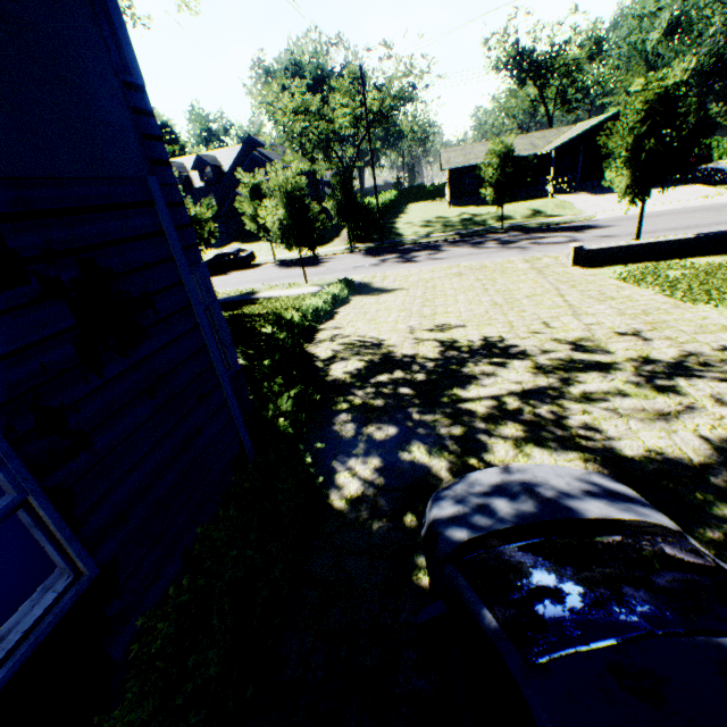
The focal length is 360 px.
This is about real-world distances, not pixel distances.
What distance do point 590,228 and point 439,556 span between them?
27.0 m

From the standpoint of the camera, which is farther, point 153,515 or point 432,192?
point 432,192

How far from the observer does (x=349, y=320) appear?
12.2 m

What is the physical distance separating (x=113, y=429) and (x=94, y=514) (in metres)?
0.59

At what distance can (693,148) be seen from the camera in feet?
48.4

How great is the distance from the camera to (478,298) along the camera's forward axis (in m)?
12.8

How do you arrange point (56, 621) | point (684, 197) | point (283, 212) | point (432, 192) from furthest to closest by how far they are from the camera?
1. point (432, 192)
2. point (684, 197)
3. point (283, 212)
4. point (56, 621)

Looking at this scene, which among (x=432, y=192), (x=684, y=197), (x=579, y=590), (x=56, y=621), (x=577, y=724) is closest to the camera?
(x=577, y=724)

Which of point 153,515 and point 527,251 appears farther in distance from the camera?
point 527,251

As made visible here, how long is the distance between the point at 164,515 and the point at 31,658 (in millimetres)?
1148

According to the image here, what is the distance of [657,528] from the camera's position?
2.63 meters

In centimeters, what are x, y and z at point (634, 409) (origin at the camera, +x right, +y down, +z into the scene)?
(411, 70, 551)

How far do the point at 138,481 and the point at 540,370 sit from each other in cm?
659

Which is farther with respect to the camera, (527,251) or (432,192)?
(432,192)

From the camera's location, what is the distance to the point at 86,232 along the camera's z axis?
8.73ft

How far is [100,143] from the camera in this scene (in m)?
2.82

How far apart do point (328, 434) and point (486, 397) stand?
284cm

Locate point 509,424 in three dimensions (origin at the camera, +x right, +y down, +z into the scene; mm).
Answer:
(2270, 945, 5652)

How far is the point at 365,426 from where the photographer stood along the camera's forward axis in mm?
6184

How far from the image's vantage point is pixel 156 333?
3.25 metres

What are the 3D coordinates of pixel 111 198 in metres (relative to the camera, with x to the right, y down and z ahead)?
(-2.00, -1.31, 2.89)

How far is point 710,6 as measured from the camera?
230 feet

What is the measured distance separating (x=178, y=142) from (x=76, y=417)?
306 ft
